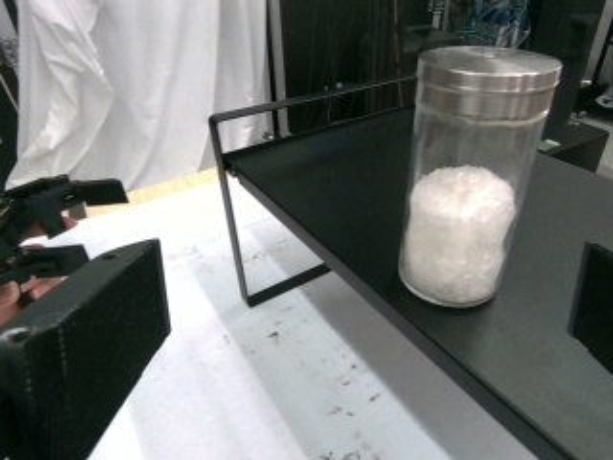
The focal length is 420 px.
approx. length of the shaker jar - 104 mm
depth at the shaker jar - 132 mm
estimated width of the shaker jar - 43 mm
